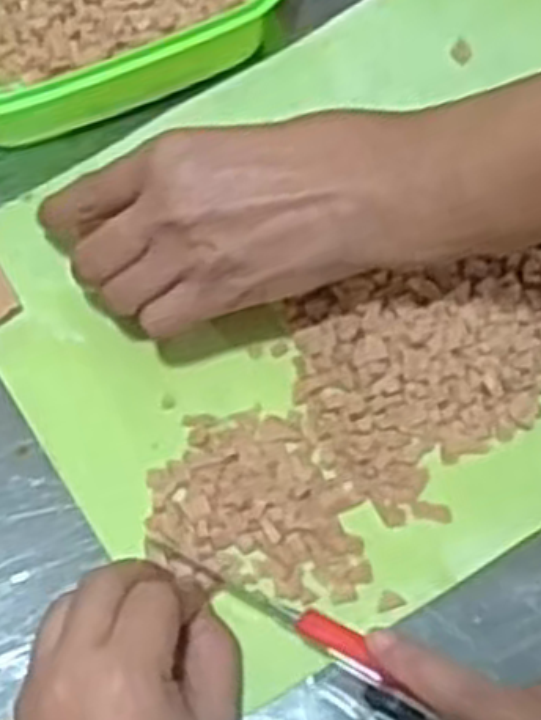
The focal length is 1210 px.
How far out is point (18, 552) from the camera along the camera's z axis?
0.462 metres

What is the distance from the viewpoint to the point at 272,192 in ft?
1.392

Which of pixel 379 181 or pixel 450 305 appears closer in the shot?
pixel 379 181

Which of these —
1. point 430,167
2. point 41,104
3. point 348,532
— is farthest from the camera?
point 41,104

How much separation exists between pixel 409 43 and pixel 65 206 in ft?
0.591

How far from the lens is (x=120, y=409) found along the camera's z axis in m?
0.485

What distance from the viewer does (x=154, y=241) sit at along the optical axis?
435 mm

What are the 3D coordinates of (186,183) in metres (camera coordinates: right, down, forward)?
(-0.030, -0.061, 0.426)

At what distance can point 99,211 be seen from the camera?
1.493ft

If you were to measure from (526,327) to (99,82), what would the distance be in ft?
0.665

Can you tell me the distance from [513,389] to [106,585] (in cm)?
17.8

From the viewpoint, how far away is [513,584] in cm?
45.6

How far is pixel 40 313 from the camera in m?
0.496

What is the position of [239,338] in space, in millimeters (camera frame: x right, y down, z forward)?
(-13, -9, 500)

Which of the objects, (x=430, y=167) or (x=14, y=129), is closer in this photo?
(x=430, y=167)

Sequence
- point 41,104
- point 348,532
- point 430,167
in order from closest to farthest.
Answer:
point 430,167 → point 348,532 → point 41,104

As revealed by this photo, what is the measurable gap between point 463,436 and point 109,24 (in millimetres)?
232

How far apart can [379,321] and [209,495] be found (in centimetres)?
9.6

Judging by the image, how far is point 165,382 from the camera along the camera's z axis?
0.490m

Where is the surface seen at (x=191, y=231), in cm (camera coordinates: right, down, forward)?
(-2.8, -4.4, 42.7)

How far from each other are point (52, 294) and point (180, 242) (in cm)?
9.2

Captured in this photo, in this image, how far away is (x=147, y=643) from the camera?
1.240 feet

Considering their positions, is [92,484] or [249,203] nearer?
[249,203]
